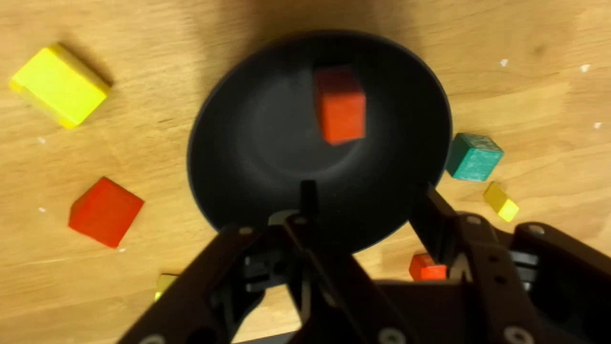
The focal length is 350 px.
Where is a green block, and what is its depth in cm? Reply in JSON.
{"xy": [475, 157], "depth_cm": 29.3}
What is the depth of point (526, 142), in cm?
32.1
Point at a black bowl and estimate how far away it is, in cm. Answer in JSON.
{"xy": [282, 129], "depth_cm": 27.9}
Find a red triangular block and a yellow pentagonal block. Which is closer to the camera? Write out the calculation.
Red triangular block: at (105, 211), depth ≈ 28.2 cm
Yellow pentagonal block: at (59, 86), depth ≈ 20.8 cm
Comparison: 20.8 < 28.2
Closer to the camera: yellow pentagonal block
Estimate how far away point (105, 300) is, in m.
0.384
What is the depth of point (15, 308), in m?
0.374
